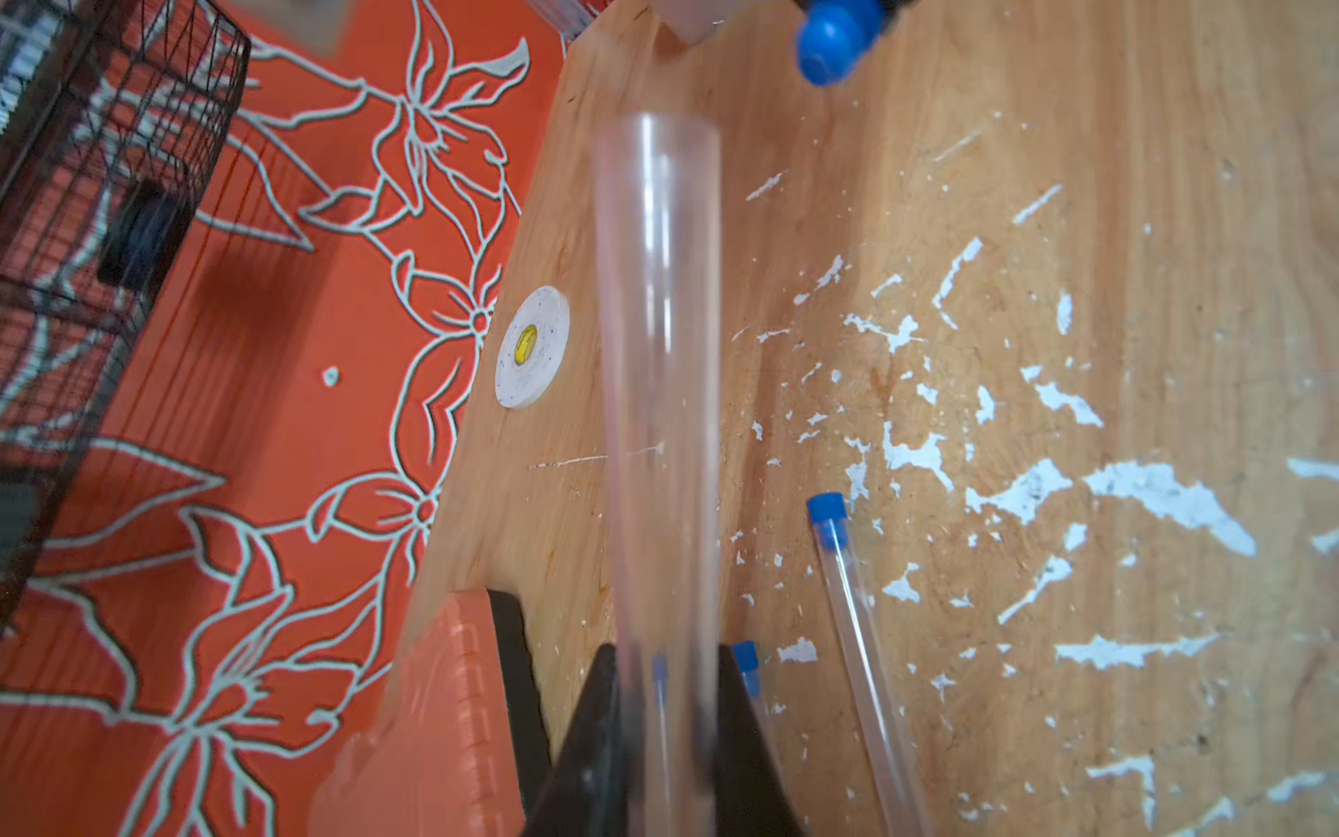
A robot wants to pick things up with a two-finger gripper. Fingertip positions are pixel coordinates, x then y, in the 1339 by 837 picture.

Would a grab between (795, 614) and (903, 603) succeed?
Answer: No

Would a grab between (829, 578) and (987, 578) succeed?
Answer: No

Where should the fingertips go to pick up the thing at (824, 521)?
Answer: [[787, 534], [889, 511]]

